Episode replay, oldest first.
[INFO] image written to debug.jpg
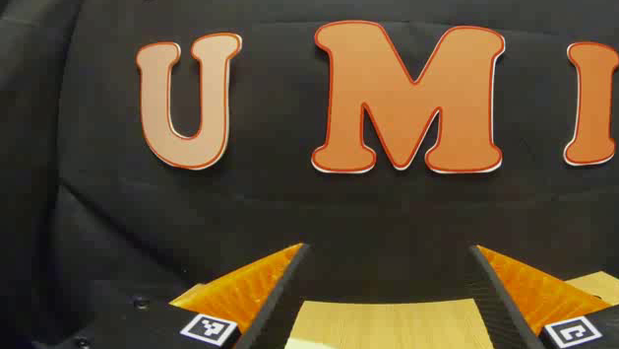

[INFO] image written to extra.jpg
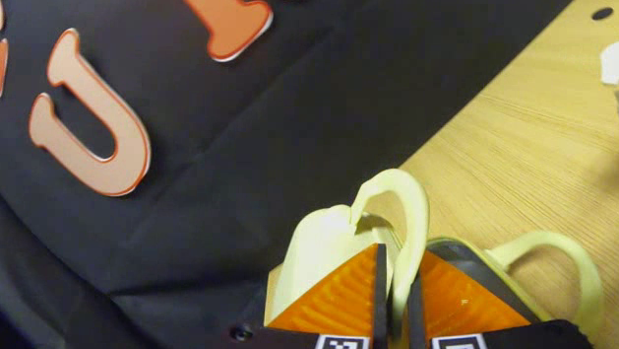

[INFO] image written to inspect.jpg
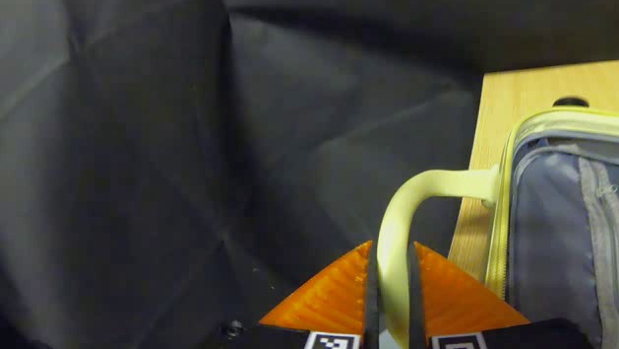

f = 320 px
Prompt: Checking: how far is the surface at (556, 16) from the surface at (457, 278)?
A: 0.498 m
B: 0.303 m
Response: A

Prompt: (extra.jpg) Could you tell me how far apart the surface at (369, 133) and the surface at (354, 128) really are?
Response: 0.032 m.

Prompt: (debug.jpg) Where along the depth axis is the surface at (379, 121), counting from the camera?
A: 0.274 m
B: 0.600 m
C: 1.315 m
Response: B

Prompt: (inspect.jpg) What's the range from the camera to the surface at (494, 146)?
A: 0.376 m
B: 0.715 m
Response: A

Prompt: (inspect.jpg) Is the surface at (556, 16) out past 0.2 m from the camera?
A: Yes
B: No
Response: A

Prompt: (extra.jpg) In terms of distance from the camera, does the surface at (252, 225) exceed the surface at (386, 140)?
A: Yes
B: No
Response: A

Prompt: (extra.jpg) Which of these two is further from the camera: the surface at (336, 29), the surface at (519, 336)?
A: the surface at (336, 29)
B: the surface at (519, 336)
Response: A

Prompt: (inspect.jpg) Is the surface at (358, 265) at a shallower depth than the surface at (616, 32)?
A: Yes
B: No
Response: A

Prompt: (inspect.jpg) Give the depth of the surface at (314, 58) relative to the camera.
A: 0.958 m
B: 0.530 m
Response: B

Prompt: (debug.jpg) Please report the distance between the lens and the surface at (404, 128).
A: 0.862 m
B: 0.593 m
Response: B

